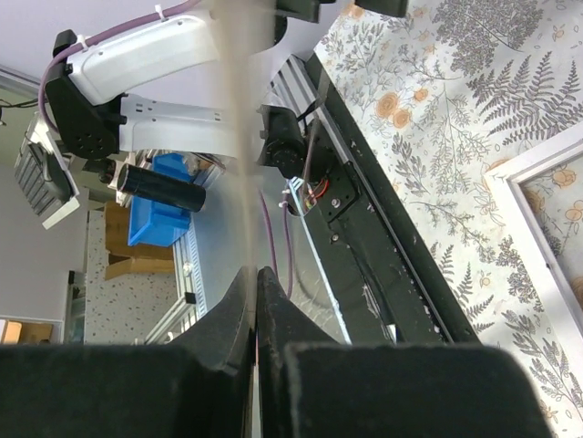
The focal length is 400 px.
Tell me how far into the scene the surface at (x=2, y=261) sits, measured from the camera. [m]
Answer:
2.043 meters
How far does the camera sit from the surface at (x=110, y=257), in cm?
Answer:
231.3 centimeters
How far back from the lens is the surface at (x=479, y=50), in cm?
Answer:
50.9 centimeters
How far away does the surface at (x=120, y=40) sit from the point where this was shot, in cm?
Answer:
40.3 centimeters
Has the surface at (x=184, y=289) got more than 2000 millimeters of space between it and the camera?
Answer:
no
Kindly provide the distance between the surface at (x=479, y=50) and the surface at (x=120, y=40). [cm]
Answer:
42.8 centimeters
